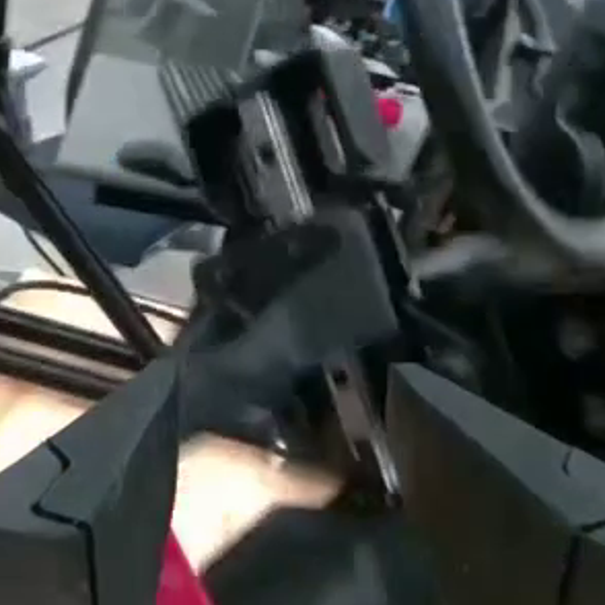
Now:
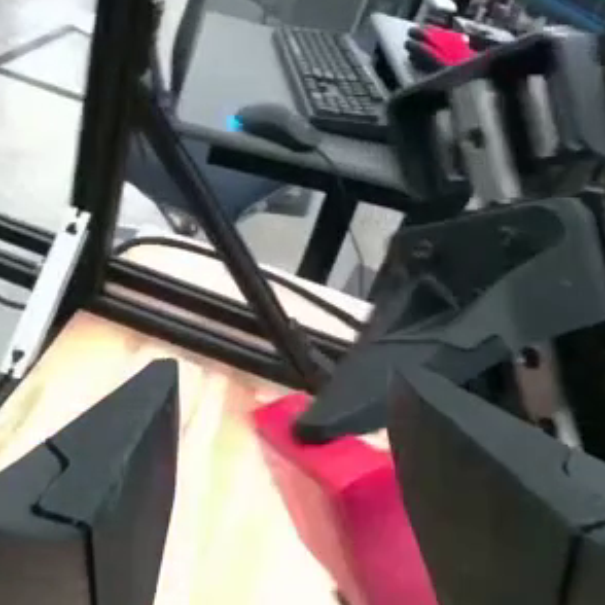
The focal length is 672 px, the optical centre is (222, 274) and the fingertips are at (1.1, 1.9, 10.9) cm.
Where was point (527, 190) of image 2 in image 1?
[318, 206]
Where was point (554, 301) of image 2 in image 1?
[338, 315]
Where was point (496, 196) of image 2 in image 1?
[290, 214]
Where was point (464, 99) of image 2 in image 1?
[250, 115]
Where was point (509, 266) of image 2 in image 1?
[290, 282]
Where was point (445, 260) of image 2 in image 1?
[242, 282]
